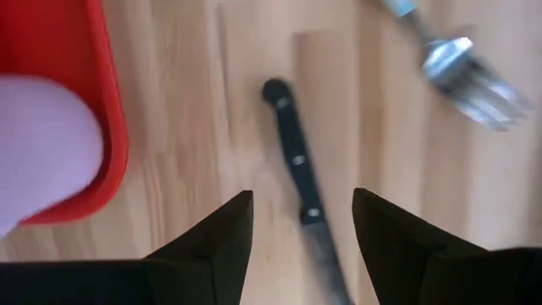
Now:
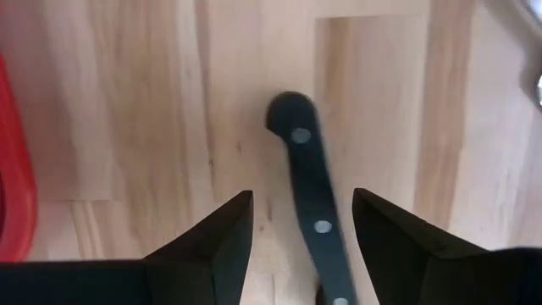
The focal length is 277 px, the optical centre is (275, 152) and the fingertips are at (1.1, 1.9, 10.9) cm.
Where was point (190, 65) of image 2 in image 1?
[215, 62]
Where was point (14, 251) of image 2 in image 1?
[109, 192]
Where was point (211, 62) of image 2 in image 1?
[228, 60]
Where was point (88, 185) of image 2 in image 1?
[152, 143]
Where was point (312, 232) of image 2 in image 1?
[293, 165]
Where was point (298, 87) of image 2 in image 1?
[282, 75]
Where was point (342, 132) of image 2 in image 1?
[309, 102]
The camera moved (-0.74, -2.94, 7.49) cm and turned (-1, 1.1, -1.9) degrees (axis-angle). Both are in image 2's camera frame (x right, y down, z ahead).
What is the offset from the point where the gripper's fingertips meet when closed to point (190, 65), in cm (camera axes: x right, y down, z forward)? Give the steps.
In image 1: (215, 62)
Lens distortion: small
With the camera's turn undone = (215, 62) rotated by (1, -1.1, 1.9) degrees = (212, 54)
Shift in x = 212 − 190 = 22 px
Pixels from centre = 212 − 275 = -63 px
Depth = (focal length × move right − pixels from centre × move ahead) ÷ shift = (277 × (-0.74) − (-63) × 7.49) ÷ 22 = (-204.98 − (-471.87)) ÷ 22 = 266.89 ÷ 22 = 12.1 cm
Right of the camera = (x − centre x) × depth ÷ focal length = (190 − 275) × 12.1 ÷ 277 = -3.7 cm
Down from the camera = (y − centre y) × depth ÷ focal length = (65 − 152) × 12.1 ÷ 277 = -3.8 cm
From the fingertips = (right, down, depth) − fingertips = (-3.7, -3.8, 12.1) − (1.1, 1.9, 10.9) = (-4.8, -5.7, 1.2) cm
Would closing now pinch that exact spot? no
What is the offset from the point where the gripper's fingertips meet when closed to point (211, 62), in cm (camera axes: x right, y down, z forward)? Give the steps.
In image 1: (228, 60)
Lens distortion: small
With the camera's turn undone = (228, 60) rotated by (1, -1.1, 1.9) degrees = (225, 53)
Shift in x = 225 − 211 = 14 px
Pixels from centre = 225 − 275 = -50 px
Depth = (focal length × move right − pixels from centre × move ahead) ÷ shift = (277 × (-0.74) − (-50) × 7.49) ÷ 14 = (-204.98 − (-374.5)) ÷ 14 = 169.52 ÷ 14 = 12.1 cm
Right of the camera = (x − centre x) × depth ÷ focal length = (211 − 275) × 12.1 ÷ 277 = -2.8 cm
Down from the camera = (y − centre y) × depth ÷ focal length = (62 − 152) × 12.1 ÷ 277 = -3.9 cm
From the fingertips = (right, down, depth) − fingertips = (-2.8, -3.9, 12.1) − (1.1, 1.9, 10.9) = (-3.9, -5.8, 1.2) cm
Would closing now pinch that exact spot? no
